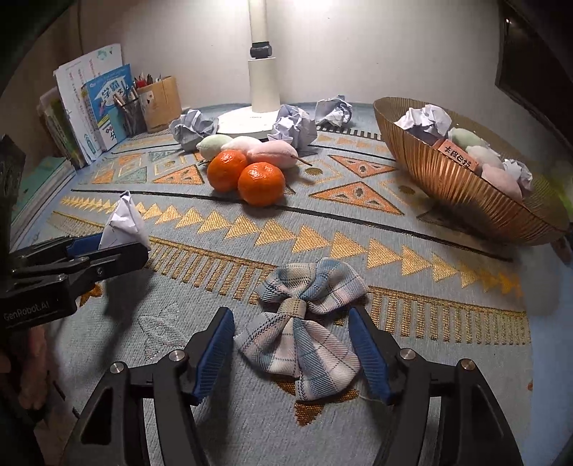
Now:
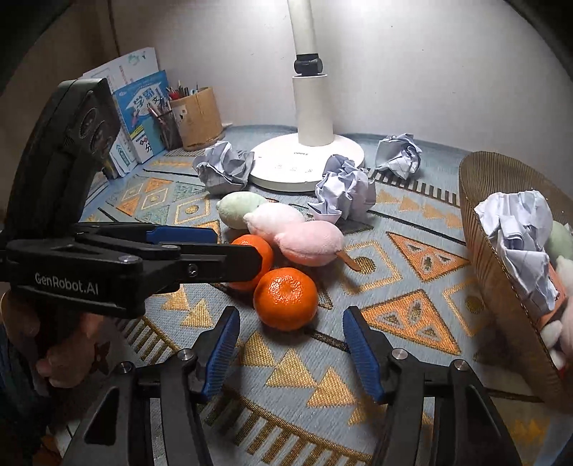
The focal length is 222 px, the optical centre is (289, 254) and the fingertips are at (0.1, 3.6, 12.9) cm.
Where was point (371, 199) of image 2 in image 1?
[314, 133]
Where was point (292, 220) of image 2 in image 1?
[258, 143]
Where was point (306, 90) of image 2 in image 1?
[259, 69]
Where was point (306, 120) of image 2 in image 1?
[258, 94]
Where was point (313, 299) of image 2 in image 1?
[282, 179]
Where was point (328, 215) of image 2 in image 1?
[283, 140]
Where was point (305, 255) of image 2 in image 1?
[272, 154]
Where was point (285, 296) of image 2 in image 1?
[262, 173]
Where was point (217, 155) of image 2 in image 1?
[189, 121]
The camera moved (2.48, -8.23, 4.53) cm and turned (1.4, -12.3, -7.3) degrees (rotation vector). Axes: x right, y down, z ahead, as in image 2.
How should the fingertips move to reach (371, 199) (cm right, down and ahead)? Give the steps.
Same point in image 1: (314, 133)
Lens distortion: too large to triangulate
Depth by eye: about 18.0 cm
Right of the camera: about 7.2 cm
Down from the camera: about -4.8 cm
From the fingertips = (right, down, depth) - fingertips = (7.2, -4.8, 18.0) - (0.1, 3.6, 12.9) = (7.1, -8.4, 5.1) cm
Would closing now pinch that exact spot? no
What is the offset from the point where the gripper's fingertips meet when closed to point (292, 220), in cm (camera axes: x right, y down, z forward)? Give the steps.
Same point in image 1: (258, 143)
Lens distortion: too large to triangulate
Depth by eye: about 16.0 cm
Right of the camera = (x - centre x) * depth / focal length = (292 - 289) * 16.0 / 222 = 0.2 cm
Down from the camera = (y - centre y) * depth / focal length = (220 - 254) * 16.0 / 222 = -2.5 cm
From the fingertips = (right, down, depth) - fingertips = (0.2, -2.5, 16.0) - (0.1, 3.6, 12.9) = (0.1, -6.1, 3.1) cm
Would closing now pinch that exact spot? no
